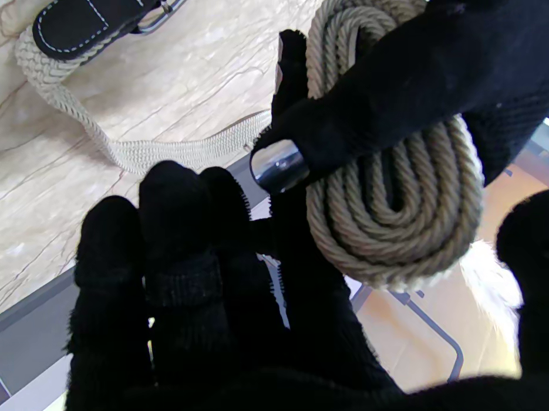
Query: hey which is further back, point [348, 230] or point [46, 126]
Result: point [46, 126]
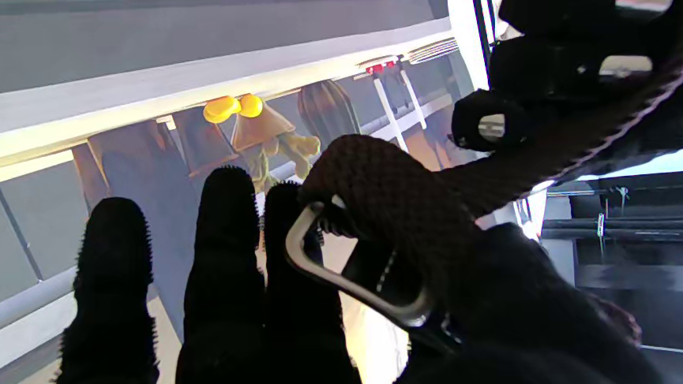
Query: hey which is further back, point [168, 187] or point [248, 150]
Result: point [248, 150]
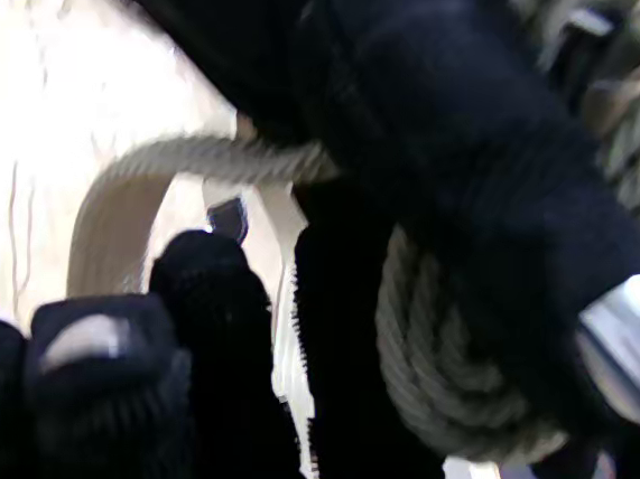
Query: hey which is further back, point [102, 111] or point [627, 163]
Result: point [102, 111]
